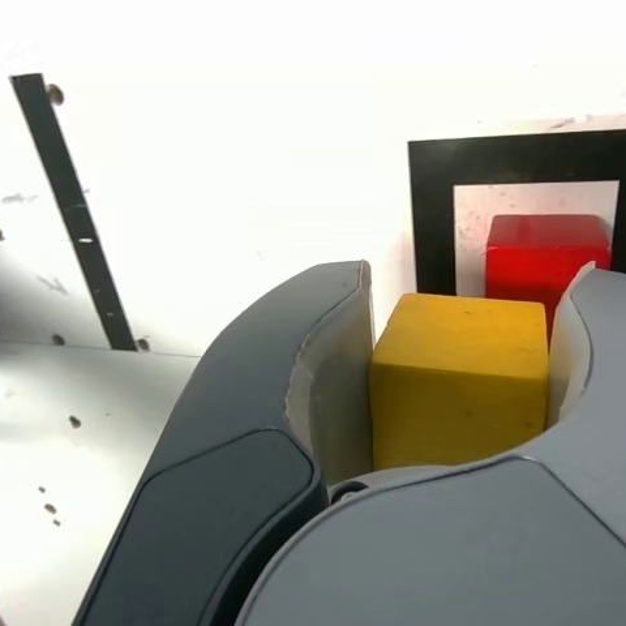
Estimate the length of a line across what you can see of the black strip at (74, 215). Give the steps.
Real span ≈ 14.9 cm
Edge pixels: (25, 75), (122, 350)
Span in pixels = √((122 - 25)² + (350 - 75)²) = 292 px
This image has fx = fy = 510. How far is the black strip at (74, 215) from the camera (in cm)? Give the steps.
Distance from the camera = focal length × real span / span in pixels = 510 × 14.9 / 292 = 26.0 cm
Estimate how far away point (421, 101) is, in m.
0.19
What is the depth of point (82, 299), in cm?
29.2
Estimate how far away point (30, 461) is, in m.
0.38
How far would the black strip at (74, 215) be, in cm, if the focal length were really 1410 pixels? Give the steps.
Distance from the camera = focal length × real span / span in pixels = 1410 × 14.9 / 292 = 71.9 cm
